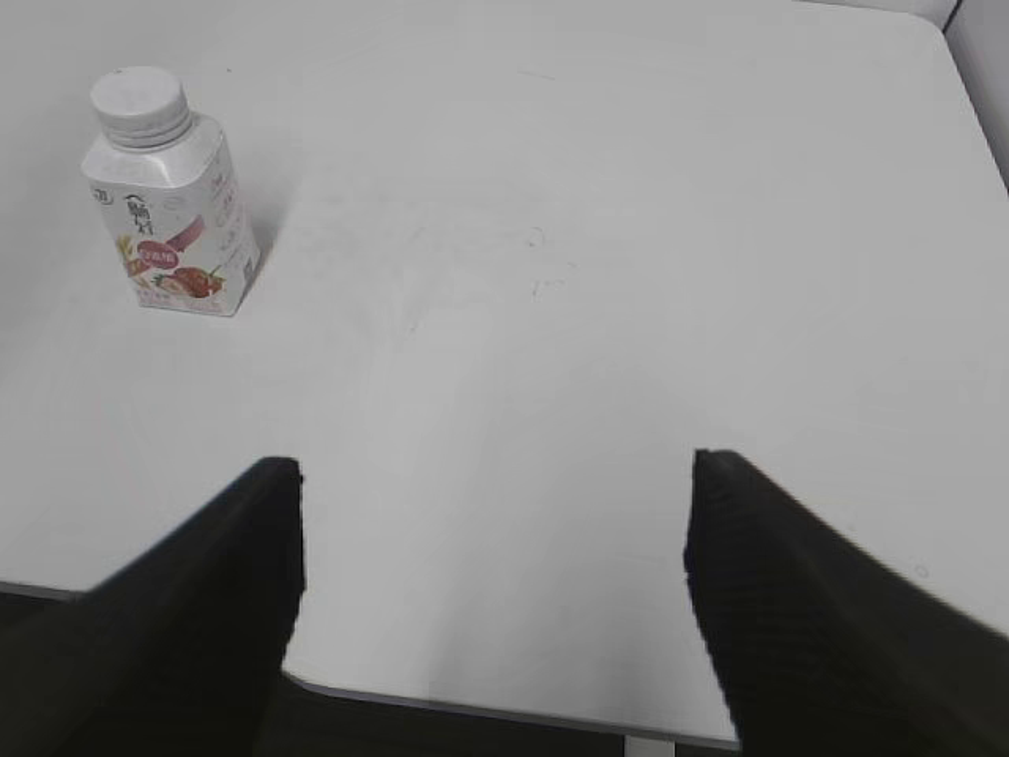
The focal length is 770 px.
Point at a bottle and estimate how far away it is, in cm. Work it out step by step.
Location: (171, 213)
Endpoints: (128, 68), (200, 312)
Apparent size = sqrt((200 - 128)^2 + (312 - 68)^2) = 254 px
Physical size: about 12.8 cm
Distance from the camera = focal length * physical size / apparent size = 770 * 12.8 / 254 = 38.8 cm
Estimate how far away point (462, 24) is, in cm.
62.0
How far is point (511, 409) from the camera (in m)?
0.408
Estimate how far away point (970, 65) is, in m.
0.640
